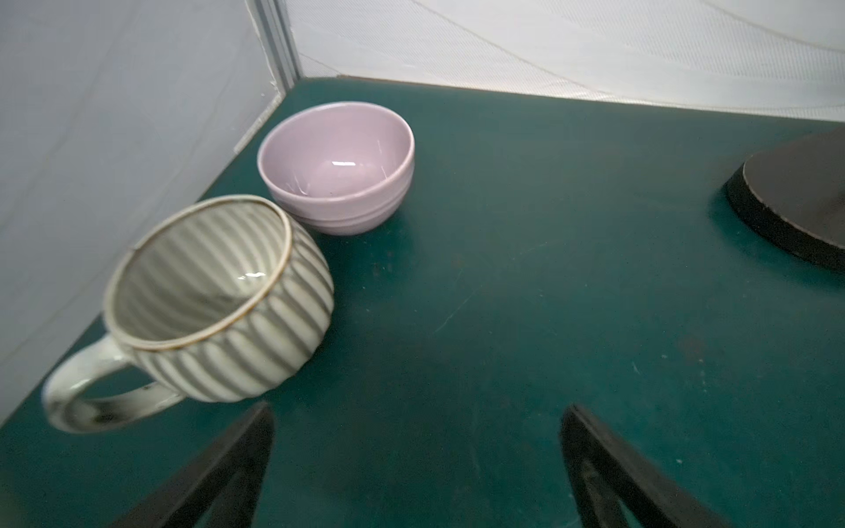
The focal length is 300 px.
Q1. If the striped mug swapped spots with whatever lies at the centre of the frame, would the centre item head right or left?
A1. Left

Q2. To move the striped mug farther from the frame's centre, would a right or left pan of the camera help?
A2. Right

